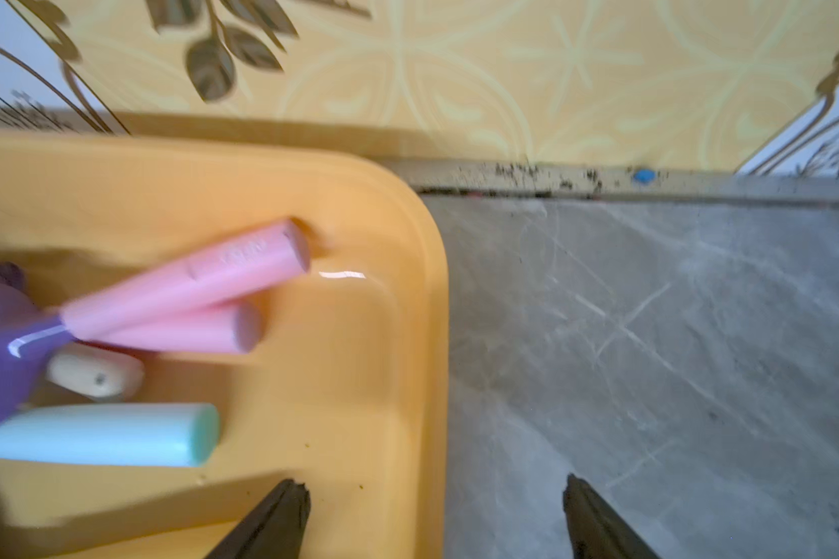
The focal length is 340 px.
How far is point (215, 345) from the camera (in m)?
0.168
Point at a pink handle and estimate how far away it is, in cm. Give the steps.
Position in the image: (182, 293)
Endpoints: (66, 327), (306, 242)
Apparent size = √((306 − 66)² + (327 − 242)²) = 255 px
Physical size ≈ 11.6 cm
Depth = focal length × physical size ÷ apparent size = 340 × 11.6 ÷ 255 = 15.5 cm
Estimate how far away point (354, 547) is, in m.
0.157
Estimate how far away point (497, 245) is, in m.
0.214
